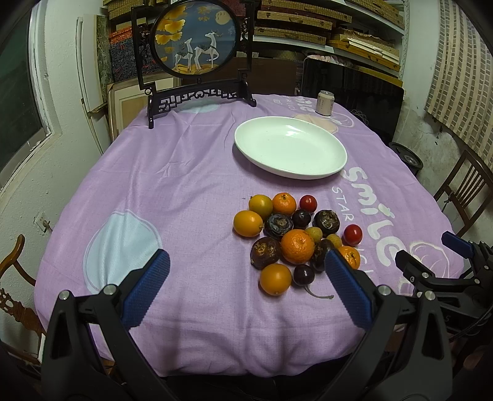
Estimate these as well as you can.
The estimated depth of the white plate from the camera is 421 millimeters.
The straight-line distance between the drink can near 326,98 and the purple cloth near 172,185 is 600 millimeters.
The breadth of the yellow round fruit near 247,223 is about 39 millimeters.
The segment joining the white plate near 291,148 and the yellow round fruit near 247,223 has a length of 254 millimeters.
